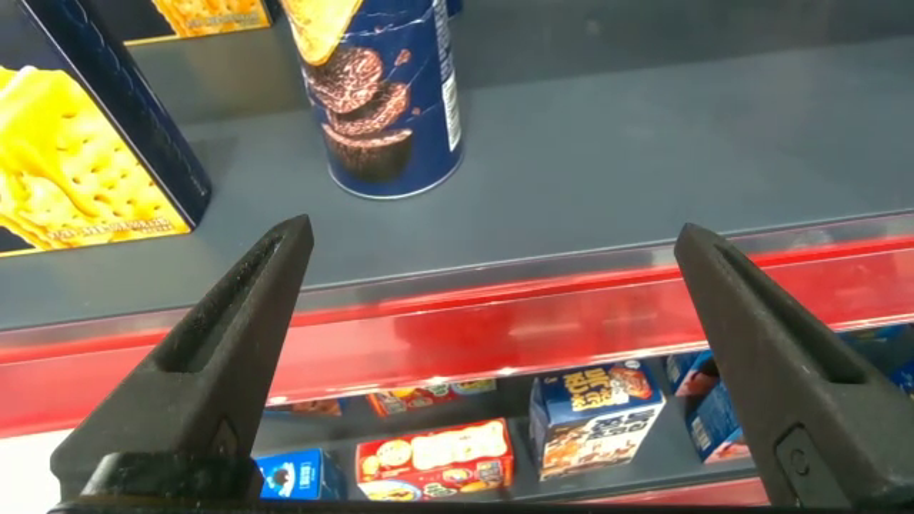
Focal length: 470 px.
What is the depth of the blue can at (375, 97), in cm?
19.5
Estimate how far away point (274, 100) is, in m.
0.279
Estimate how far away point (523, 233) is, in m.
0.194
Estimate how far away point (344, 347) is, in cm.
18.8
